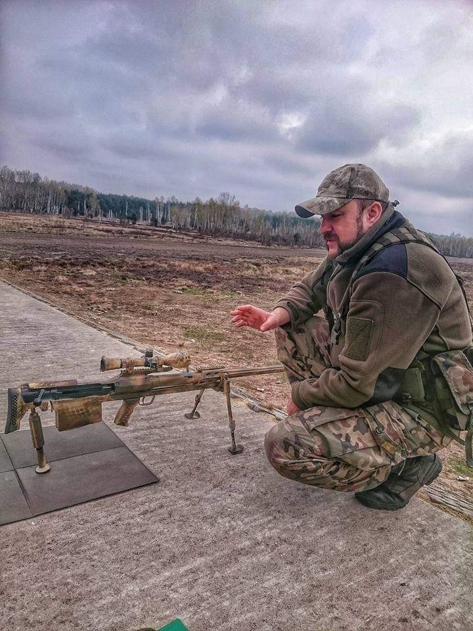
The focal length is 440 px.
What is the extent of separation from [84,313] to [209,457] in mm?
6703

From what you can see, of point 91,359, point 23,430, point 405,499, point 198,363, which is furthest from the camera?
point 198,363

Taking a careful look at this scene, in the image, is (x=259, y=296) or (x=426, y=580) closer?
(x=426, y=580)

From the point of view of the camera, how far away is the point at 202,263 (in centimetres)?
2408

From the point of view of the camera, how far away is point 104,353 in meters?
5.34

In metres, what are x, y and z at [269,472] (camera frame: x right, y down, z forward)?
(0.22, 1.05, 2.96)

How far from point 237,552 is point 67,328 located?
503 centimetres

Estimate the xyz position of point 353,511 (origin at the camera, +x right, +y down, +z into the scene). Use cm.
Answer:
(69, 115, 261)

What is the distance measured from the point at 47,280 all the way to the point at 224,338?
805cm

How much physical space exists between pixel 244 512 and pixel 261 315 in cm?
139

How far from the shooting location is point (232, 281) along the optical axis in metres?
18.2

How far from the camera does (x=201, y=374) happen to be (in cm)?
294

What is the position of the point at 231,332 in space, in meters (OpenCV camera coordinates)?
(-0.10, 0.35, 8.83)

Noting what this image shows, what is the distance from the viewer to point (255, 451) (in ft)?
10.6

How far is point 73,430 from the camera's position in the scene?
11.0ft

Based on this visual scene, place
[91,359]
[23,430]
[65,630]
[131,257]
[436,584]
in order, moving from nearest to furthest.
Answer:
[65,630]
[436,584]
[23,430]
[91,359]
[131,257]

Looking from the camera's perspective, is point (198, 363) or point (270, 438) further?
point (198, 363)

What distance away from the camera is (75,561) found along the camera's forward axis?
2.10m

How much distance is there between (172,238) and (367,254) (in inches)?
2012

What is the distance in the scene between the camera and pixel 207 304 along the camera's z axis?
12094mm

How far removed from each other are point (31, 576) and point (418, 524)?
2.04m

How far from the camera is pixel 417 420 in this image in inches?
95.4
